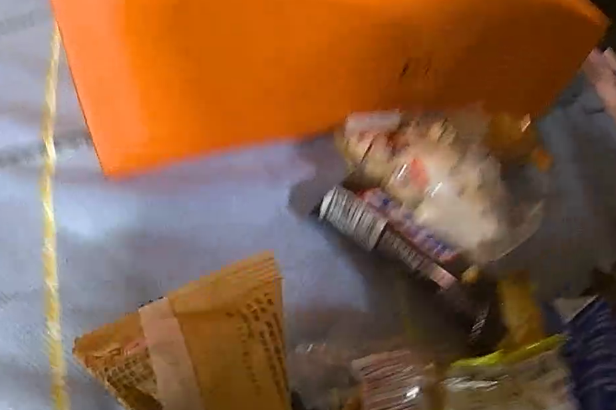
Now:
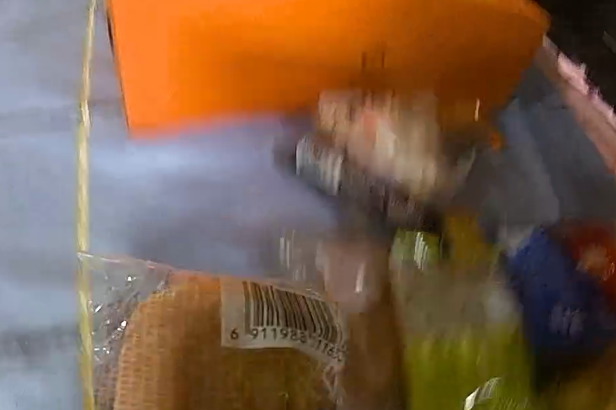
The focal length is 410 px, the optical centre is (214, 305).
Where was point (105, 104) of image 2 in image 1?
[78, 137]
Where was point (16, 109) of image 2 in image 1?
out of view
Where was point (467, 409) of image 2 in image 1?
out of view
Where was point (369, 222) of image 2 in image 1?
[413, 293]
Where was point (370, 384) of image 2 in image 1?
out of view
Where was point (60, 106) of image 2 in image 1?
[24, 141]
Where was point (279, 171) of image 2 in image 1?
[297, 222]
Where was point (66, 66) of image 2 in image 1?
[29, 83]
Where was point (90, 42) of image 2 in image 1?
[58, 48]
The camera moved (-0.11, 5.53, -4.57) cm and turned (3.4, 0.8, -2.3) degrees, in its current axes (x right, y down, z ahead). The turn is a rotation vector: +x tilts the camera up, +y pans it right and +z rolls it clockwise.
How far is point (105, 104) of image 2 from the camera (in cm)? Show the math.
Match in image 1: (78, 137)
Lens distortion: too large to triangulate
Depth ≈ 26.2 cm
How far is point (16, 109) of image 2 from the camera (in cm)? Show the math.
Match in image 1: out of view, so can't triangulate
Depth ≈ 26.1 cm
